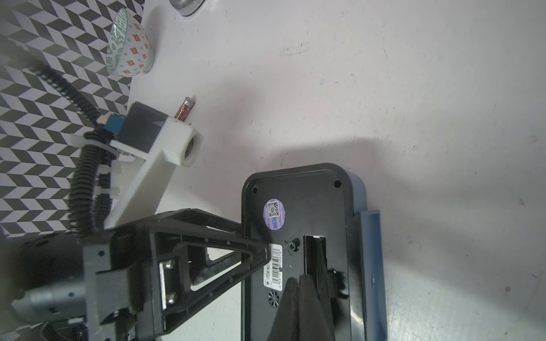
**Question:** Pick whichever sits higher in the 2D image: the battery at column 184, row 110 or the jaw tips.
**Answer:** The battery at column 184, row 110

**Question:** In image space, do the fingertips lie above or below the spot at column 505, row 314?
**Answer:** Above

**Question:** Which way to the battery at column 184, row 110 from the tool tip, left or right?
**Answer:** Left

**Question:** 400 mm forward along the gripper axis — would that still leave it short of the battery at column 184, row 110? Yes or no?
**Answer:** No

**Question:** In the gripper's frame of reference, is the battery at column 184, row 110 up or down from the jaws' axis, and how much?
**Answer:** 40 mm up

